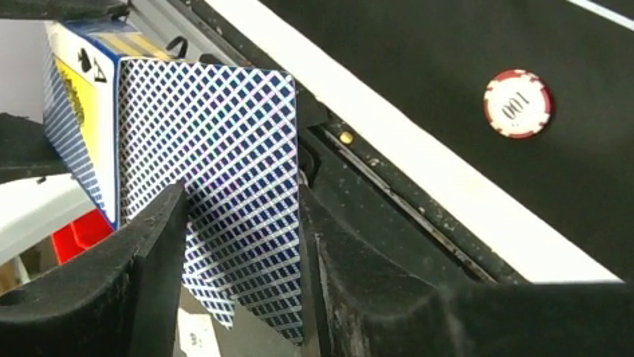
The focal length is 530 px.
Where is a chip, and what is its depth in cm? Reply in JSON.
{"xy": [516, 104], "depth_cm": 32.2}
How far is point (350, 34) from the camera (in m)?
0.43
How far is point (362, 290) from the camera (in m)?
0.07
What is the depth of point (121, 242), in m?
0.10
